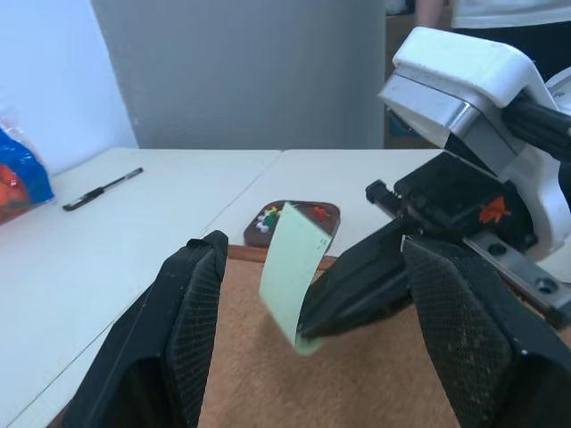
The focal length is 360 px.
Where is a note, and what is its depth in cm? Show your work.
Location: (291, 268)
Edges: (288, 339), (300, 212)
Size in pixels = sqrt((300 - 288)^2 + (339 - 212)^2) = 128 px
Physical size: about 5.5 cm
Distance = focal length * physical size / size in pixels = 360 * 5.5 / 128 = 15.5 cm
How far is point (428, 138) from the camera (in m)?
0.115
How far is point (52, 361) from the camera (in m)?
0.255
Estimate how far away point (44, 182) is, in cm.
52.1
